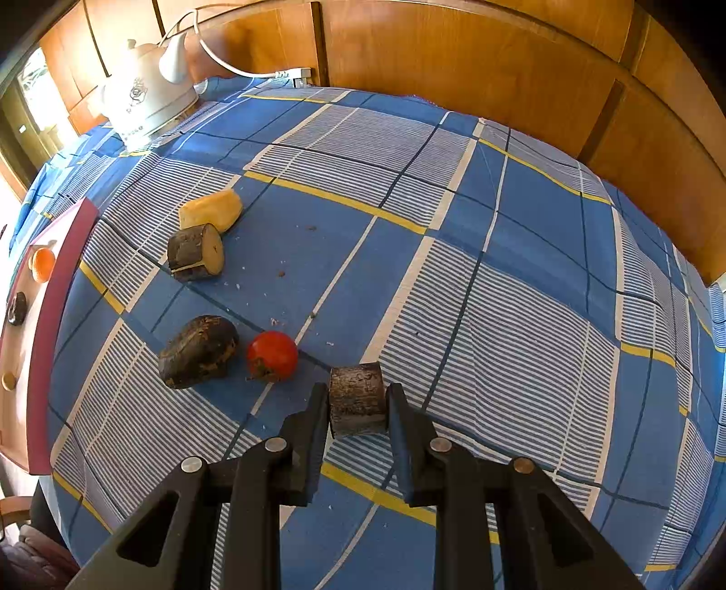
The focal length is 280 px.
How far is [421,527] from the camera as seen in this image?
106mm

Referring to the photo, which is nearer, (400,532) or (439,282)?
(400,532)

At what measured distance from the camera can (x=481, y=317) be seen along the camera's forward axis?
0.505ft

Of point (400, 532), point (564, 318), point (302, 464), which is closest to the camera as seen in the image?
point (302, 464)

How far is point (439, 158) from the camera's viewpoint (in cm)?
21.3

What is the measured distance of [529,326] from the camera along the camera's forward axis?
0.15 meters

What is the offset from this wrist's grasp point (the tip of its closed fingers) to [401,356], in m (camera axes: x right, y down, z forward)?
(0.023, -0.015, 0.017)

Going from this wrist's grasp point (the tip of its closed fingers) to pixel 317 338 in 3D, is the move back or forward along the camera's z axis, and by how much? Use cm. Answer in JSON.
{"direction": "forward", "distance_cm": 2.2}

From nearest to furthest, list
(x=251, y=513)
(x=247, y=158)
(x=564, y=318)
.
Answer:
(x=251, y=513) < (x=564, y=318) < (x=247, y=158)

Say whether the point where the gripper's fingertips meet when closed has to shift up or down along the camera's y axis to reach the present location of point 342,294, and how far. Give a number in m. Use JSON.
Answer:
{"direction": "up", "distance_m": 0.050}

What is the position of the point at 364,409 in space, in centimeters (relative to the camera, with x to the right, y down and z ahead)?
(0.3, 3.9, 11.2)

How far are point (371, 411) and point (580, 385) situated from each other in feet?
0.46

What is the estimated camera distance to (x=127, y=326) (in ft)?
0.50

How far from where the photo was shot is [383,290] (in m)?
0.16

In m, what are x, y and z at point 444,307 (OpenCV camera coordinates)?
(0.051, -0.005, 0.157)

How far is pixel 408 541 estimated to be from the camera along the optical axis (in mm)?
103

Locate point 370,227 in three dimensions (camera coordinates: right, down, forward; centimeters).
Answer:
(0.9, -6.0, 18.1)

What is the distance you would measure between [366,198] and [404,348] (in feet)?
0.38

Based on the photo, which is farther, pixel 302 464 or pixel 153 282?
pixel 153 282

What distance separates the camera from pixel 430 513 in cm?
10.9

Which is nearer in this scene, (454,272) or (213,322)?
(213,322)

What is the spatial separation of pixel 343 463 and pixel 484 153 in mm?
283

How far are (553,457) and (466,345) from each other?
0.292 ft

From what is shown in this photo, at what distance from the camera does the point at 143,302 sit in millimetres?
161

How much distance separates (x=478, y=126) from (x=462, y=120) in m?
0.02

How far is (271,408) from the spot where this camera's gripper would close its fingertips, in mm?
47

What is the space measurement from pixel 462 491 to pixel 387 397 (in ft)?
0.19
